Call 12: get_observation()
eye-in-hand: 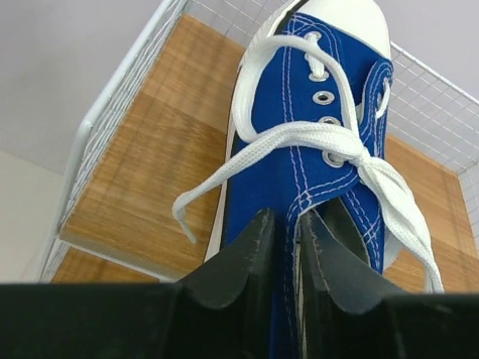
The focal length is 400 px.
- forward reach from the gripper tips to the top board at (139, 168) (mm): 43
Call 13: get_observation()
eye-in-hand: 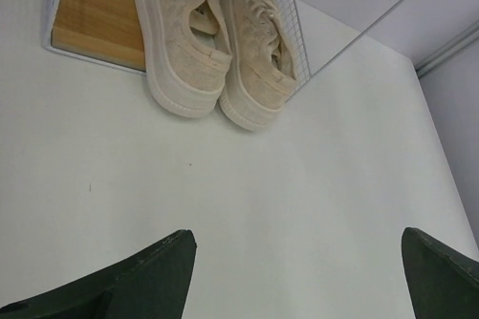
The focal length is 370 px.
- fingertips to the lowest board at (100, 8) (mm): 409
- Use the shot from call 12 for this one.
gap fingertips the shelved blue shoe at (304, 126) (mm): 35
